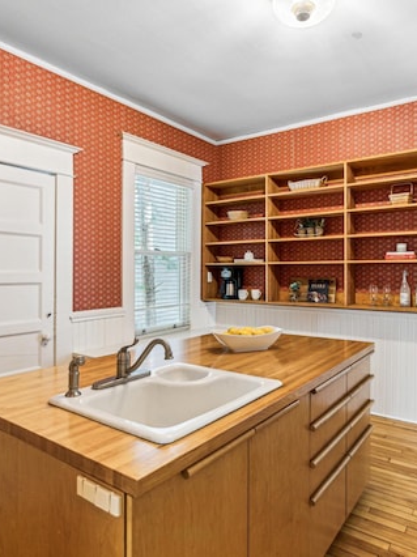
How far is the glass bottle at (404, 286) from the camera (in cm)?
346.3
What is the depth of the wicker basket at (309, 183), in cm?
386.9
